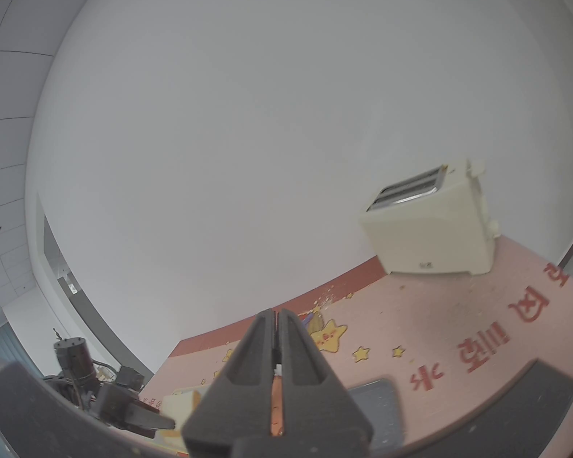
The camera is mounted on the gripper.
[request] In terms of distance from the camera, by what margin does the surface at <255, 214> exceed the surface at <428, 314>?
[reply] Around 24.4 cm, I think.
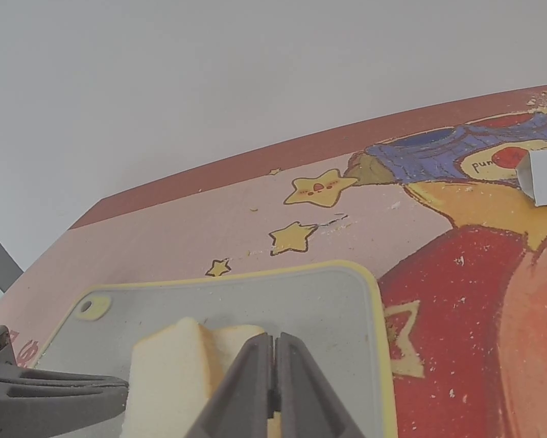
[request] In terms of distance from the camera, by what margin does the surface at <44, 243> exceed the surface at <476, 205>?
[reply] Around 55.7 cm, I think.
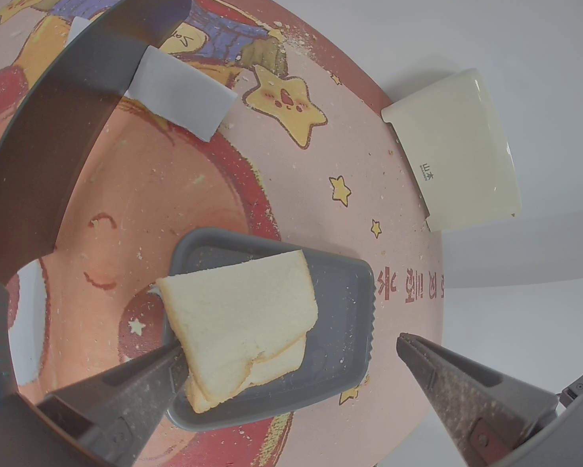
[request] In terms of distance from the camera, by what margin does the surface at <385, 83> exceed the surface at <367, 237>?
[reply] Around 9.3 cm, I think.
